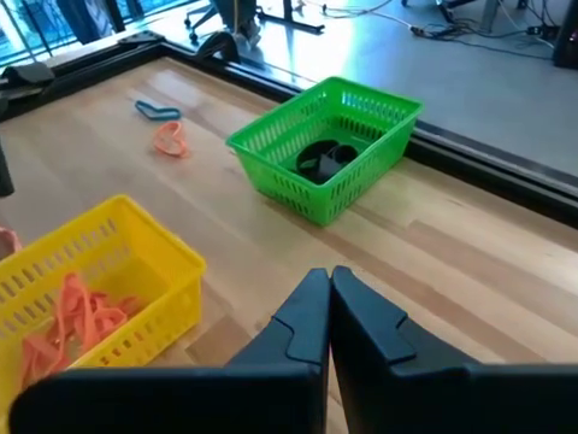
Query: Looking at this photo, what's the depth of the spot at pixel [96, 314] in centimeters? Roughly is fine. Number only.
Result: 26
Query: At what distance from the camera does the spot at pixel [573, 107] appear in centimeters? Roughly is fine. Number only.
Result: 191
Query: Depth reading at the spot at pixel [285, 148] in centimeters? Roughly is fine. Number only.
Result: 39
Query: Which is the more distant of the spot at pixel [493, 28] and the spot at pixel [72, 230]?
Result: spot at pixel [493, 28]
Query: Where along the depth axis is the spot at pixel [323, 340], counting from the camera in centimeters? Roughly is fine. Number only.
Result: 6
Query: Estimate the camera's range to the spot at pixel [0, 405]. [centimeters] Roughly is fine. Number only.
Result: 24
